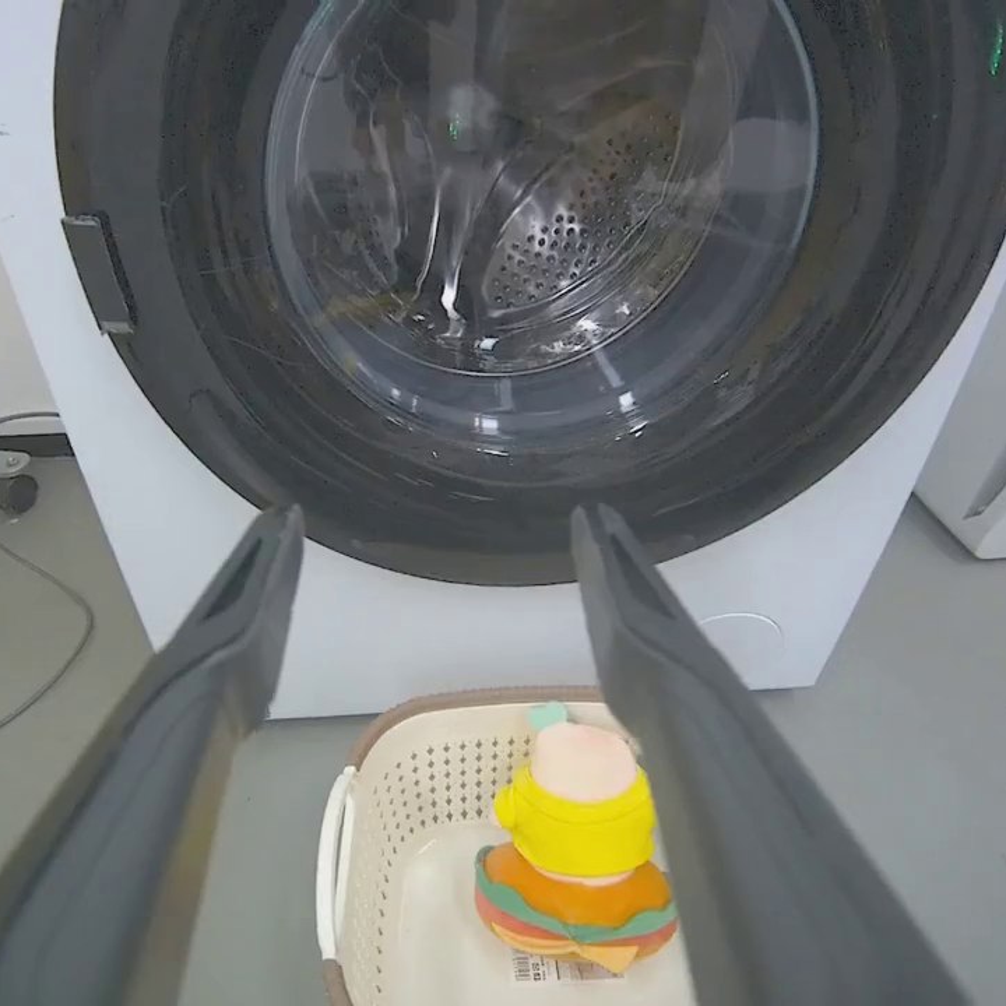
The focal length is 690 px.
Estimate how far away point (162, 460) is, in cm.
46.0
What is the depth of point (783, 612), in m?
0.584
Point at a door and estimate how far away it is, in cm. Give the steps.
Pixel: (193, 348)
Endpoints: (88, 293), (971, 293)
Apparent size = 971 - 88 = 883 px
Actual size ≈ 47.4 cm
Depth = focal length * actual size / apparent size = 690 * 47.4 / 883 = 37.0 cm
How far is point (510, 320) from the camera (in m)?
0.455
